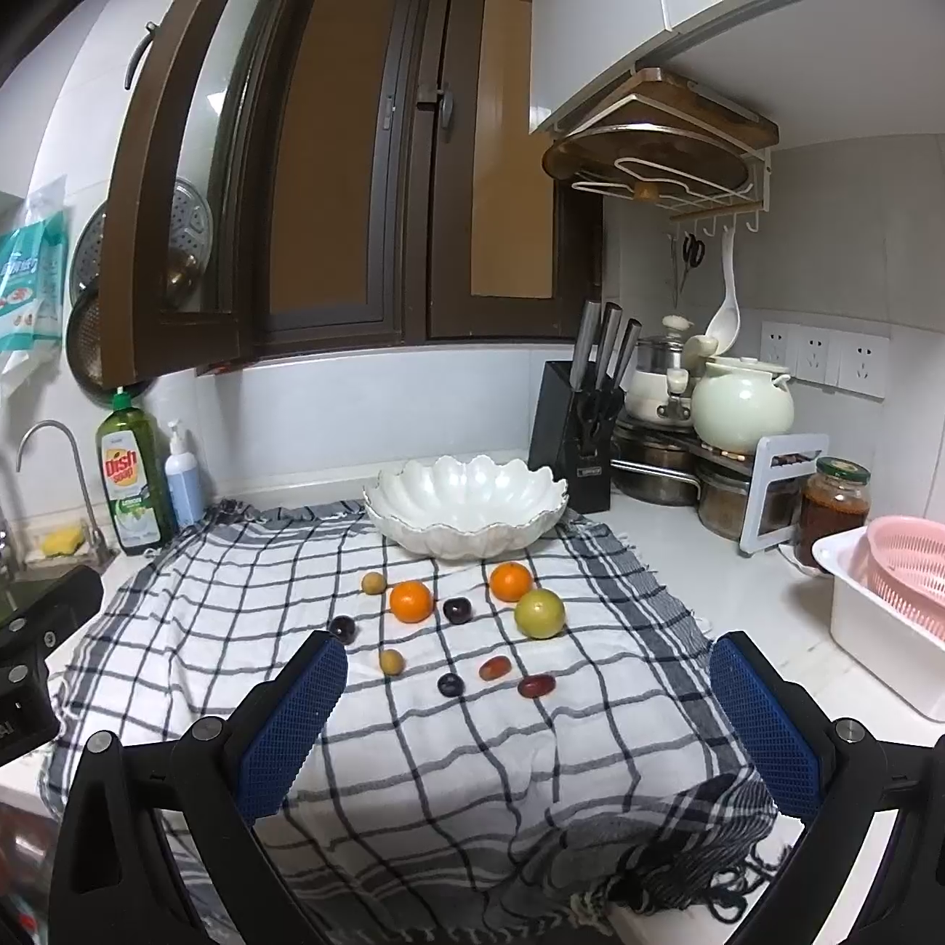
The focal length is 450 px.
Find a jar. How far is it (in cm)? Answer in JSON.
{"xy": [834, 496], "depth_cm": 49.2}
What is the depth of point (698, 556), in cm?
58.5
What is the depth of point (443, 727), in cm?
31.0
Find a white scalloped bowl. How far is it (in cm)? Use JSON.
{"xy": [451, 509], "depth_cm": 69.7}
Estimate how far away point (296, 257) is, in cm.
68.7
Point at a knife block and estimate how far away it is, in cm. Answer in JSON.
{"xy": [560, 444], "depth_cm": 67.0}
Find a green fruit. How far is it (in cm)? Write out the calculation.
Position in the image: (540, 615)
Opposite edges: (514, 614), (565, 614)
Size in pixels = 565 - 514 = 51 px
True size ≈ 4.8 cm
Distance = focal length × true size / size in pixels = 450 × 4.8 / 51 = 42.4 cm
